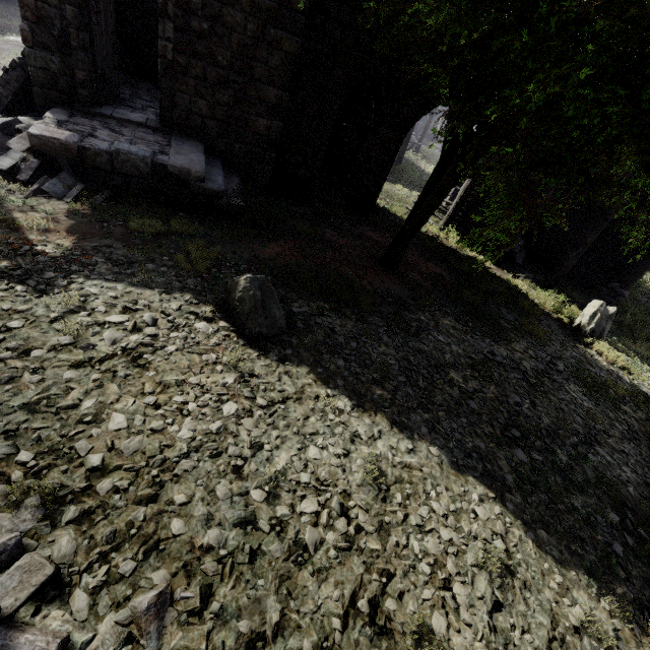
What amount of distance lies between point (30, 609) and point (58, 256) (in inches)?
197

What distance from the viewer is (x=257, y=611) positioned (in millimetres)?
2746

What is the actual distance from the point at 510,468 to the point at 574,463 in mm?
1607

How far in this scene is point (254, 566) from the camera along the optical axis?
2.98 m

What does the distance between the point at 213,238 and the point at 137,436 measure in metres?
5.19

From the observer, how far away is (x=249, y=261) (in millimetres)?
7398

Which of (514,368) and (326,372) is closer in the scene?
(326,372)

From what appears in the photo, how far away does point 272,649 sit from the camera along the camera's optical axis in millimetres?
2600

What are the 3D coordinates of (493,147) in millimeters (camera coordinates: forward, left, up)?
(4195, -2170, 2288)

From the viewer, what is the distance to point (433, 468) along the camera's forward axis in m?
4.62

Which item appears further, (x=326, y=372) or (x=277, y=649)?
(x=326, y=372)

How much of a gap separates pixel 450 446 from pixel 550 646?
227 cm

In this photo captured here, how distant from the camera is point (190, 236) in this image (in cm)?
740

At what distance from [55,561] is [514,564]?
4744 millimetres

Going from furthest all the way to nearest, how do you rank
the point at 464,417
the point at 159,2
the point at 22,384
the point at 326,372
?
the point at 159,2
the point at 464,417
the point at 326,372
the point at 22,384

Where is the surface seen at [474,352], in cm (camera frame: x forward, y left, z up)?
(775, -357, -67)

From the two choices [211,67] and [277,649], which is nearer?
[277,649]

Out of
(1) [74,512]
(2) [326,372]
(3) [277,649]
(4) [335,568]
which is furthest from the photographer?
(2) [326,372]

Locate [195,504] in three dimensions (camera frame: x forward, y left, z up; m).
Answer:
(3.21, 1.28, -1.77)

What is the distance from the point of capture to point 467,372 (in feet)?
22.9

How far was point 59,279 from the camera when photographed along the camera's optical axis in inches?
196

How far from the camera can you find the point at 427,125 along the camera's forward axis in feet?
101

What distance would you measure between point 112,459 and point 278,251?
19.9 ft
